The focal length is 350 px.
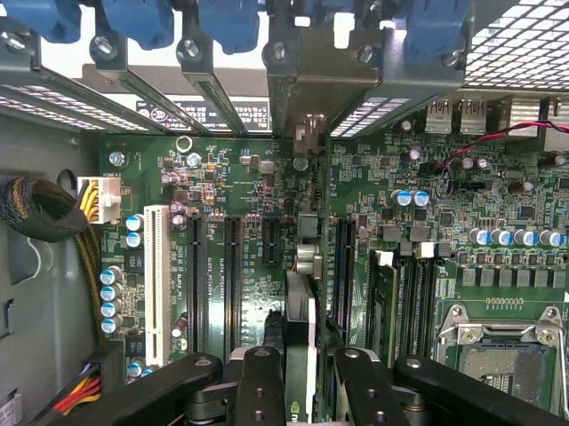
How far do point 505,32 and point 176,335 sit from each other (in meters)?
0.193

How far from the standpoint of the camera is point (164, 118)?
14.8 cm

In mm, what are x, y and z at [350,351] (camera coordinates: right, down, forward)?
(21, 42, 110)

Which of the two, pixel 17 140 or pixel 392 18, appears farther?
pixel 17 140

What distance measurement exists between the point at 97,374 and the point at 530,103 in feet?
0.826

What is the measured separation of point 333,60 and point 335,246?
0.124 metres

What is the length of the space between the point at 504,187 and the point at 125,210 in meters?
0.212

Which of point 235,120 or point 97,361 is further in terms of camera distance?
point 97,361

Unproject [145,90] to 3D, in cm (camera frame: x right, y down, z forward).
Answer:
(-4.1, -3.7, 10.2)

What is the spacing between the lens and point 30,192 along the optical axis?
13.4cm

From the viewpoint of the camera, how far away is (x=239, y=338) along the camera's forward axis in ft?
0.654

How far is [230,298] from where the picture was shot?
198 mm

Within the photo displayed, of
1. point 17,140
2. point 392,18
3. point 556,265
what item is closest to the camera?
point 392,18

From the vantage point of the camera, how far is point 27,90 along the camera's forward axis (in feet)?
0.329

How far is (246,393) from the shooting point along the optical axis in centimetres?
8.4

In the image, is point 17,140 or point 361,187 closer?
point 17,140

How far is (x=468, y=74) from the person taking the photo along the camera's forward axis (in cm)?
14.0

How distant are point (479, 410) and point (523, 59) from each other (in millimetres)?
114

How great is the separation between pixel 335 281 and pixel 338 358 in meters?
0.092

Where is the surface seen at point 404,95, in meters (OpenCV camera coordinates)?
(0.032, -0.032, 0.093)

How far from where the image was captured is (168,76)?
9.3cm

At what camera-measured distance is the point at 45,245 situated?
151 millimetres

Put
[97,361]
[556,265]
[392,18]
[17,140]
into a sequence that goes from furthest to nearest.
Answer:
[556,265] > [97,361] > [17,140] > [392,18]
